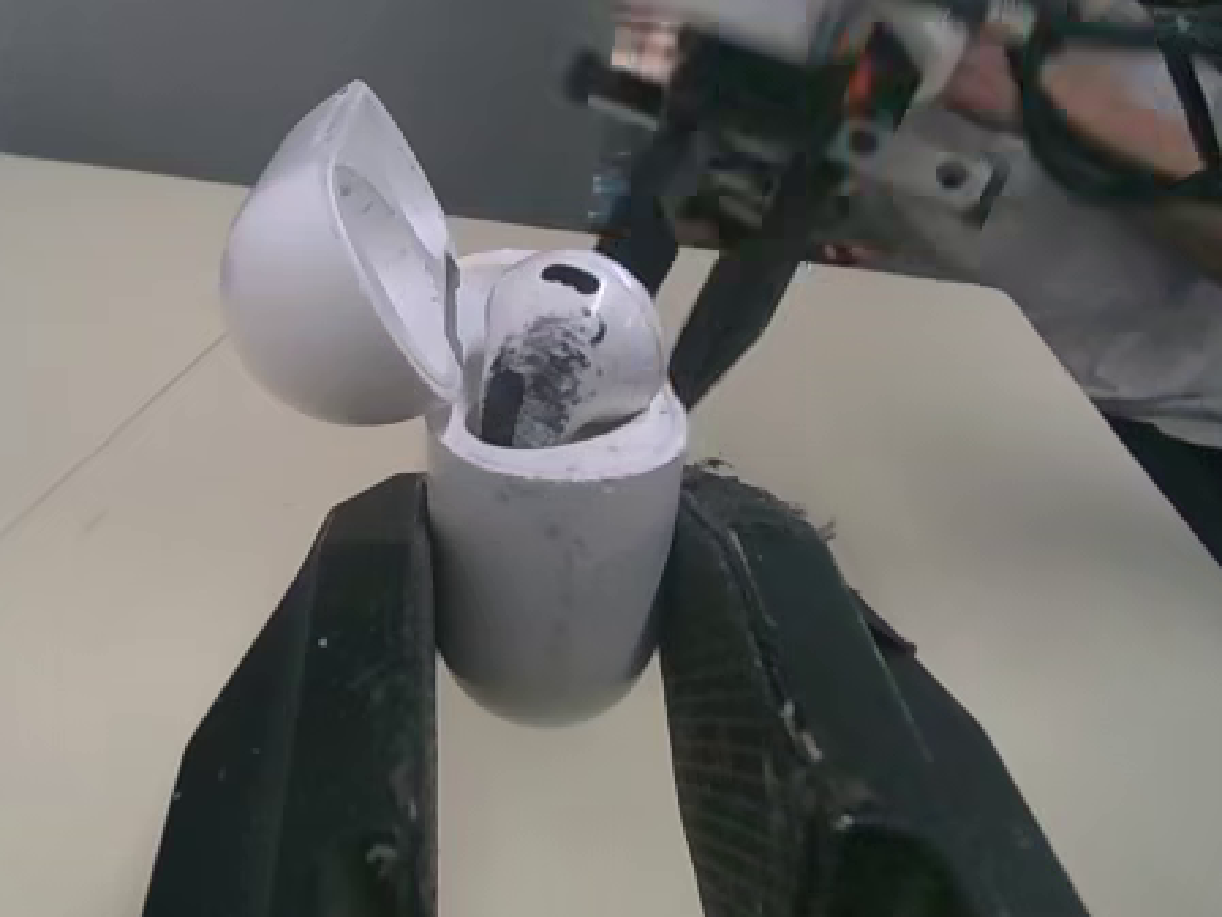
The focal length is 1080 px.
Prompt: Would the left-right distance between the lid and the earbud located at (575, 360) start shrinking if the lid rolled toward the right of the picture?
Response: Yes.

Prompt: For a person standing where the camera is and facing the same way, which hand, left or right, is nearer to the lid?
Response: Left.

